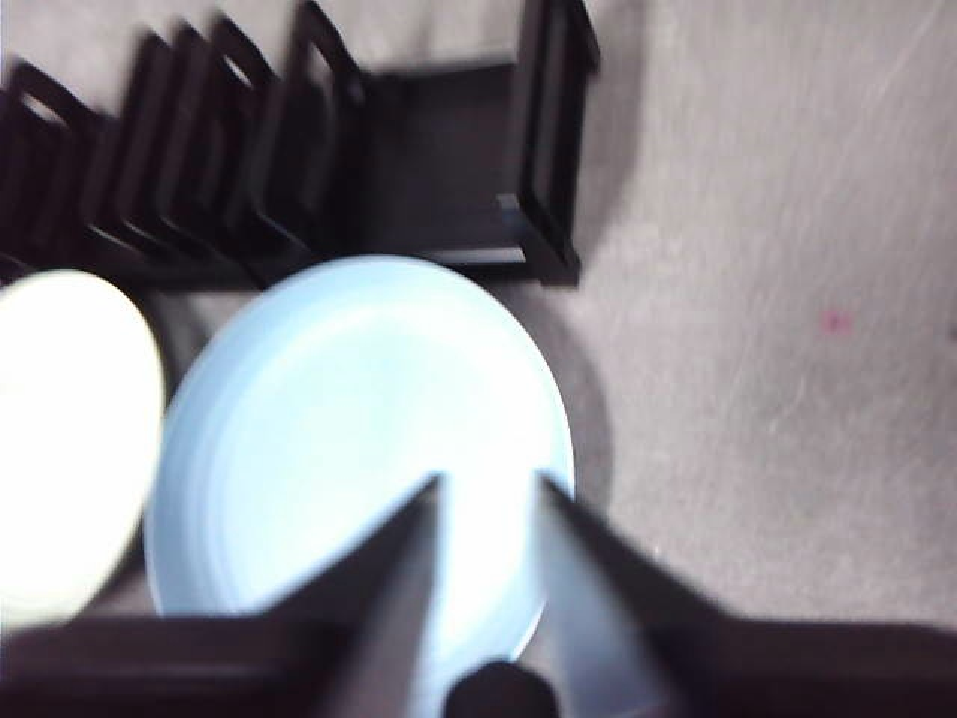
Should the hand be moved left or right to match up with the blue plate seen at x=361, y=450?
left
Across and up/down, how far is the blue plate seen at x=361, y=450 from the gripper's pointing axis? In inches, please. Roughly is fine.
2 left, 3 down
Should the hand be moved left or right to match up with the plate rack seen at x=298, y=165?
left
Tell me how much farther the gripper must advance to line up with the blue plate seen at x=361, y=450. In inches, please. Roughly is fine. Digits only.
6
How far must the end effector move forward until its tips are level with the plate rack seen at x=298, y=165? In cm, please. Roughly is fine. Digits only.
19
